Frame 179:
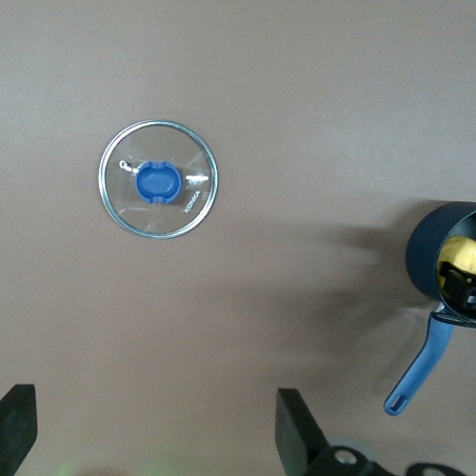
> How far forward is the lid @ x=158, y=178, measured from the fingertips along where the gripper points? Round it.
40 centimetres.
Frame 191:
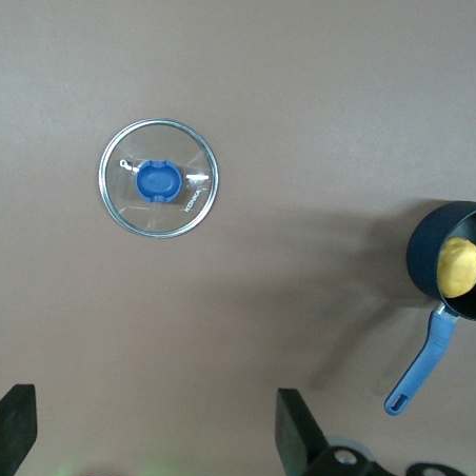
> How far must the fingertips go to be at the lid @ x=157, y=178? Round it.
42 centimetres.
